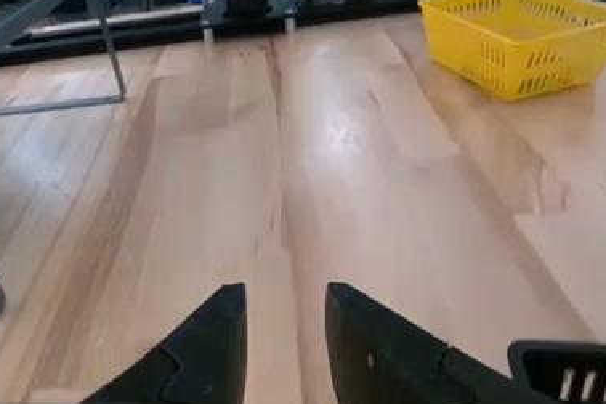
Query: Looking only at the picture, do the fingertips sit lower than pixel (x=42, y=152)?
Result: yes
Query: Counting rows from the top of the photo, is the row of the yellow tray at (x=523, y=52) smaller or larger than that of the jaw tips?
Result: smaller
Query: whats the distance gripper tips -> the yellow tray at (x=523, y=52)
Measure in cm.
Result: 39.3 cm
